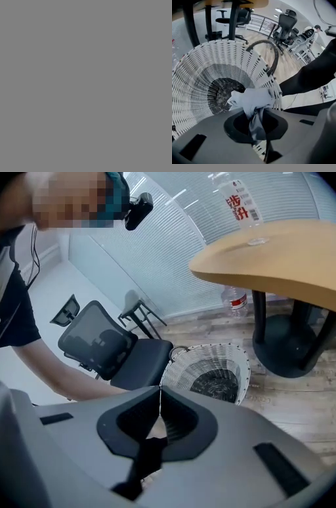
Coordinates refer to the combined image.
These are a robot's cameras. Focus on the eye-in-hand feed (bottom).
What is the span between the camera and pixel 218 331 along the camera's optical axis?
3.295 ft

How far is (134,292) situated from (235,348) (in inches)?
57.53

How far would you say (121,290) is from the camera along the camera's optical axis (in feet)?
5.421

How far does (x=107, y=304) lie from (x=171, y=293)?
5.453 ft

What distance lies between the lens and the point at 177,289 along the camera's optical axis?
1.238 metres

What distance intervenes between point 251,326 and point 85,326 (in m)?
1.499

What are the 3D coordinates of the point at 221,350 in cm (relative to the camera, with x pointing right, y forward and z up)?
(27.1, 47.2, -5.5)

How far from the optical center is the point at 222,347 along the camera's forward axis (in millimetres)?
444

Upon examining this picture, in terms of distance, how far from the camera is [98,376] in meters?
2.011

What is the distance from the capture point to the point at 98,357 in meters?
0.742

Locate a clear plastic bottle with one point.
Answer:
(241,205)

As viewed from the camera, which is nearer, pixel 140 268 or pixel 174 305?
pixel 140 268

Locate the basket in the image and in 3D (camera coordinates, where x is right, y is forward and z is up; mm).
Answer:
(234, 363), at (358, 476, -125)

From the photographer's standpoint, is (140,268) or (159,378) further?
(140,268)

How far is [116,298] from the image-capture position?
1923 millimetres

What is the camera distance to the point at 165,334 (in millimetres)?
1538

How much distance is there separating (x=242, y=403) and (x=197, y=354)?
48.7 centimetres

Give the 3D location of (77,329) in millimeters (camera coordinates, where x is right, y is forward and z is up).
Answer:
(-770, 659, 85)
